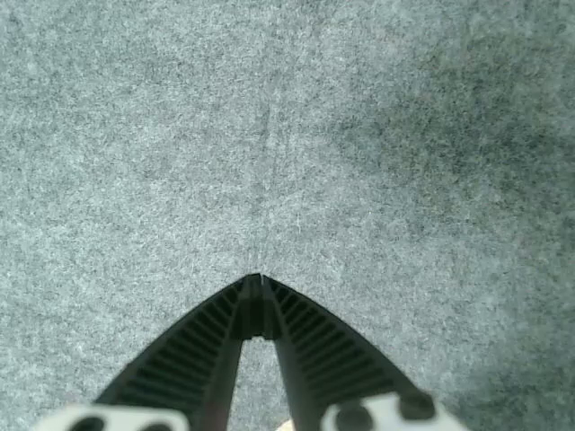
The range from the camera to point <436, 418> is 0.074 m.
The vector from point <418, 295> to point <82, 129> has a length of 0.209 m.
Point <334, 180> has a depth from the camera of 0.215 m.
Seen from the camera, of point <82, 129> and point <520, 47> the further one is point <82, 129>.
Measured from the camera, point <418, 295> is 0.217 m away.
